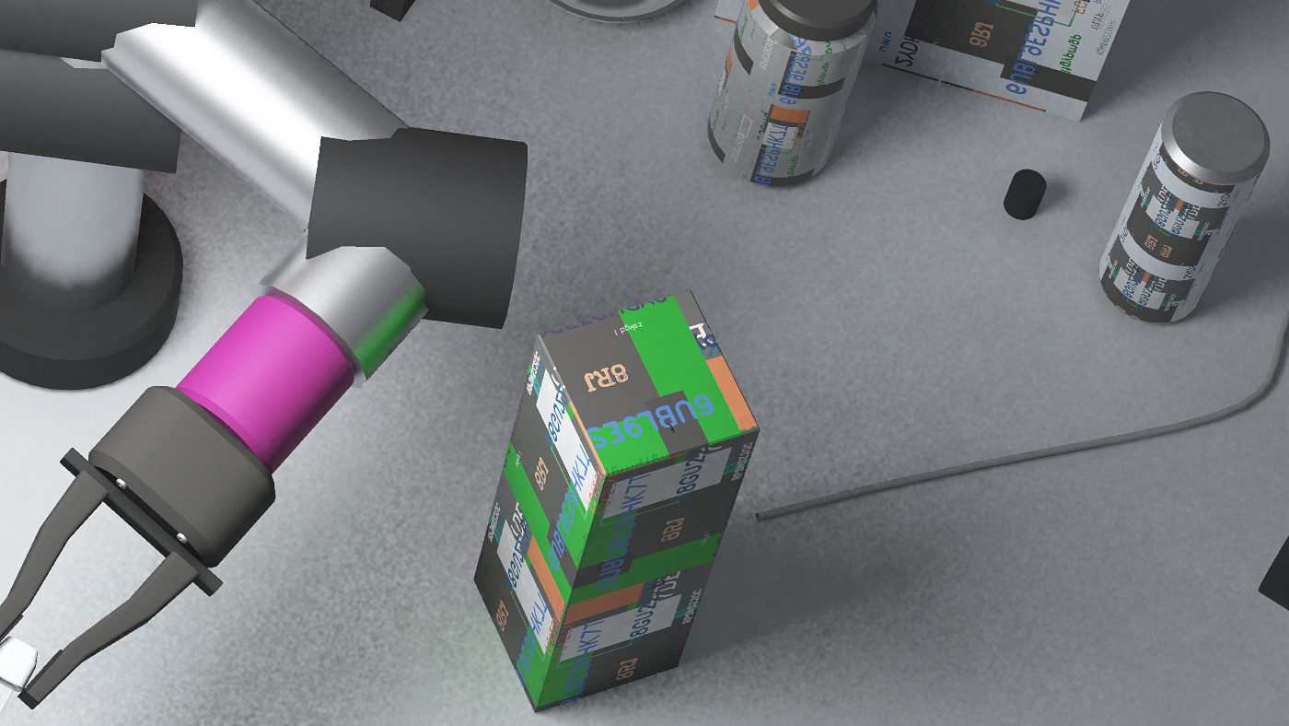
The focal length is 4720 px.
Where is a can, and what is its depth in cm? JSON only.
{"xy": [1184, 206], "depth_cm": 224.9}
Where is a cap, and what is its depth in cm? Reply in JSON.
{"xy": [1025, 194], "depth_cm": 234.3}
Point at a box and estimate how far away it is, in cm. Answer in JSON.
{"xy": [613, 498], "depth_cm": 201.0}
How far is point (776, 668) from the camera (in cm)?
220.5
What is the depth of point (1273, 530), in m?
2.288
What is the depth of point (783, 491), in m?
2.256
